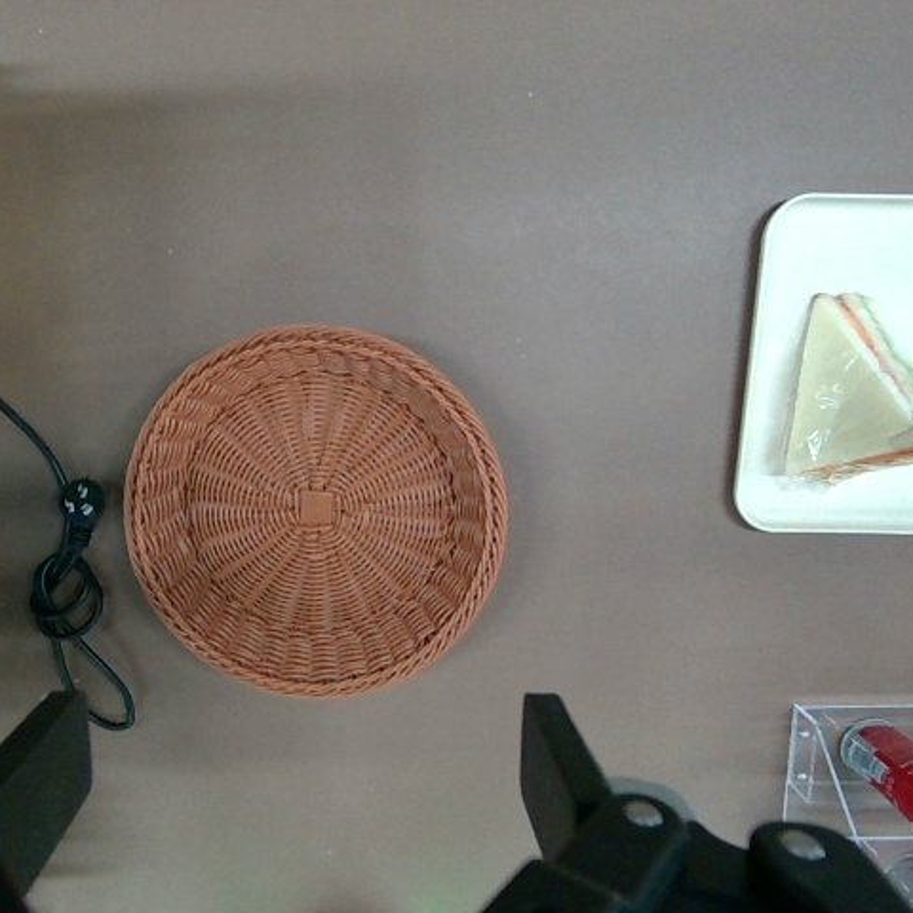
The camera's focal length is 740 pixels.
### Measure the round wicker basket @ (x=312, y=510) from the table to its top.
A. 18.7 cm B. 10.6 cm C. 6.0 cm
C.

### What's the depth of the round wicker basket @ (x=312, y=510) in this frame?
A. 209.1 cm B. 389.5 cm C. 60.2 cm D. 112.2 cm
C.

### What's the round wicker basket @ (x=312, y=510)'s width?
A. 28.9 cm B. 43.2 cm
A.

